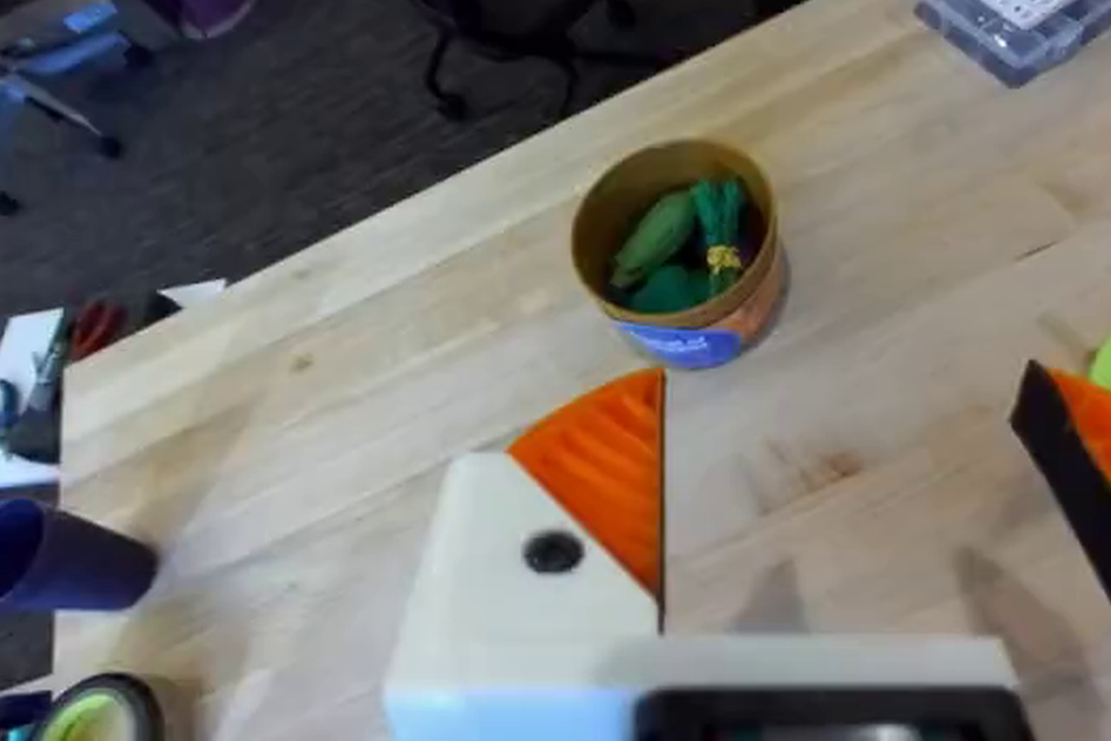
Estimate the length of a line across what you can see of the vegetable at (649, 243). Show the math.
True span ≈ 8.3 cm
Endpoints: (609, 284), (693, 200)
Apparent span = √((693 − 609)² + (284 − 200)²) = 119 px
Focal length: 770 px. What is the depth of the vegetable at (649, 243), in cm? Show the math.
Distance from the camera = focal length × true span ÷ apparent span = 770 × 8.3 ÷ 119 = 53.7 cm
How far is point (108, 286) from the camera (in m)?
2.20
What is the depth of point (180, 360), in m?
0.70
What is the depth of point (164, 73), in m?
2.55
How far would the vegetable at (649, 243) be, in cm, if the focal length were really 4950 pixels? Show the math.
Distance from the camera = focal length × true span ÷ apparent span = 4950 × 8.3 ÷ 119 = 345.3 cm
